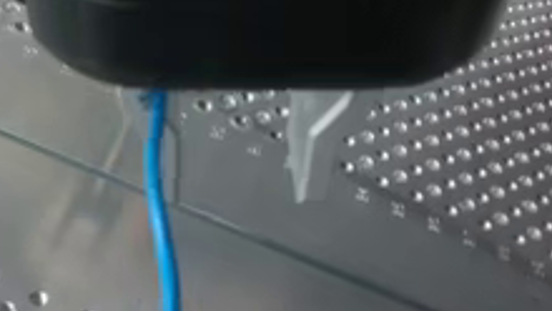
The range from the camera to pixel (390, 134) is 438 millimeters.
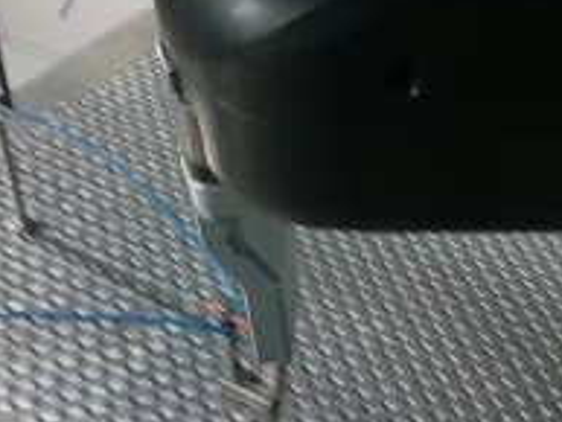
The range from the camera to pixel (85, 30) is 2086 millimeters.
